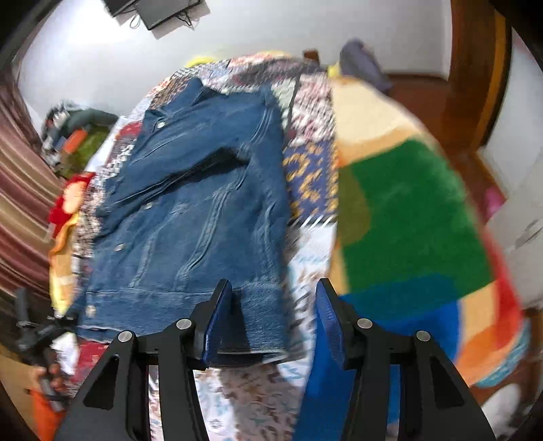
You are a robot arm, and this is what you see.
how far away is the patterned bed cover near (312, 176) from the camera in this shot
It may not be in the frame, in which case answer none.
~0.230m.
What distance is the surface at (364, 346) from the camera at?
~0.062m.
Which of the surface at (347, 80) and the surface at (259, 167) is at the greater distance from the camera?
The surface at (347, 80).
